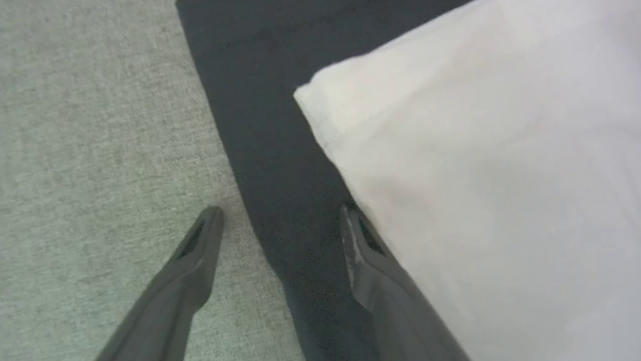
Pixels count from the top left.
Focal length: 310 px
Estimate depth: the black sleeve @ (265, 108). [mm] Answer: Roughly 101 mm.
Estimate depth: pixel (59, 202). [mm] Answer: Roughly 98 mm.
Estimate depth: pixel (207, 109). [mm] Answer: Roughly 102 mm.
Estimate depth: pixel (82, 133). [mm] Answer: Roughly 99 mm.
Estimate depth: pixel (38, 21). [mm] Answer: Roughly 98 mm.
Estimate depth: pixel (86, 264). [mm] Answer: Roughly 99 mm.
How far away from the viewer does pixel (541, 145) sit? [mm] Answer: Roughly 110 mm.
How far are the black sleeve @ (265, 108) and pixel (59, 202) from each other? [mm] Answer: ~79 mm
